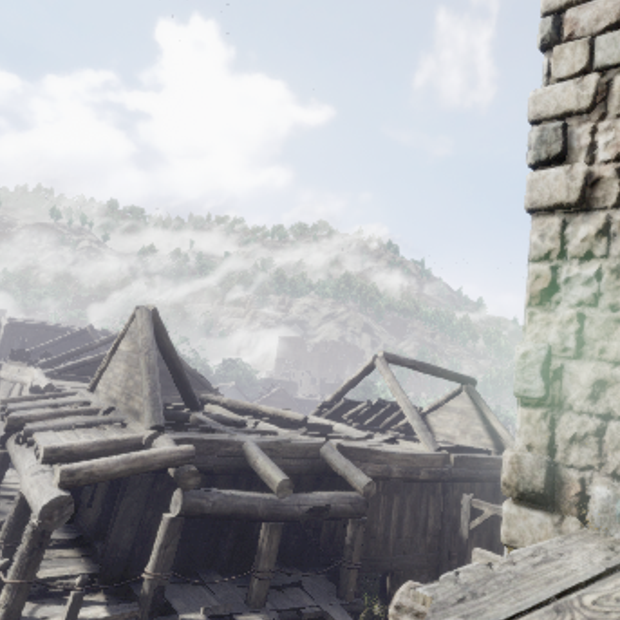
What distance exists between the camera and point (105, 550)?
49.4ft

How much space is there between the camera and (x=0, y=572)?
12661mm

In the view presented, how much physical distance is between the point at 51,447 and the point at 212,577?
471 cm

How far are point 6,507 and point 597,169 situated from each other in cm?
1944

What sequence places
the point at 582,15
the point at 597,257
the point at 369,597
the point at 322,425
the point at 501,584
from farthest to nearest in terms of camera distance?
the point at 322,425 > the point at 369,597 > the point at 582,15 > the point at 597,257 > the point at 501,584

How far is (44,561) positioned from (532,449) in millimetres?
13923

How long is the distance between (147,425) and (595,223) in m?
13.1

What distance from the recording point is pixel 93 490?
17.6 m

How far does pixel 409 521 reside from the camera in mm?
18296

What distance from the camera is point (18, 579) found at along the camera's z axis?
11.7 meters

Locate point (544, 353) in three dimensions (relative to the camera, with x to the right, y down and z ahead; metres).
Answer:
(1.97, 0.35, 4.62)

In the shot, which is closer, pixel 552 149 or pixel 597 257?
pixel 597 257

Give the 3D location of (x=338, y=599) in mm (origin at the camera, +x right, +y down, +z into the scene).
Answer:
(855, 6714, 14614)

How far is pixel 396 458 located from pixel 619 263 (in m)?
14.8

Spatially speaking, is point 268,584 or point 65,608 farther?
point 268,584

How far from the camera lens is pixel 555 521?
14.3ft

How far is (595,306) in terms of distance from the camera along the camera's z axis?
4359 mm

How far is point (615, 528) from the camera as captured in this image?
4.06 meters

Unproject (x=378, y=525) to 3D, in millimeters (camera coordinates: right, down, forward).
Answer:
(2195, 6213, 17753)

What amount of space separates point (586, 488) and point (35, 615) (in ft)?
38.6

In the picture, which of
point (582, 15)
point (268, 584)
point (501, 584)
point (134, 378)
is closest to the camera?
point (501, 584)

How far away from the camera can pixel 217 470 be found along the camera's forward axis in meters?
15.5

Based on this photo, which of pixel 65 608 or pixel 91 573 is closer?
pixel 65 608
